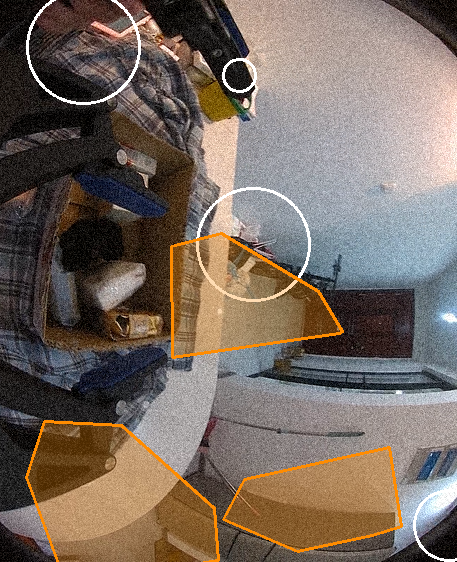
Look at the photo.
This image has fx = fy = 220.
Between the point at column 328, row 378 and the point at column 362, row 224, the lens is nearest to the point at column 362, row 224.
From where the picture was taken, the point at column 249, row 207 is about 1.47 metres away.
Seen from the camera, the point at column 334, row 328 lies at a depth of 3.49 metres.
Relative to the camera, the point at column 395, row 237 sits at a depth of 1.41 metres.
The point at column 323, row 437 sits 0.97 metres from the camera.
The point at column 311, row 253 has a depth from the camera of 2.18 metres.
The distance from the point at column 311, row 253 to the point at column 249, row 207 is 1.06 metres.
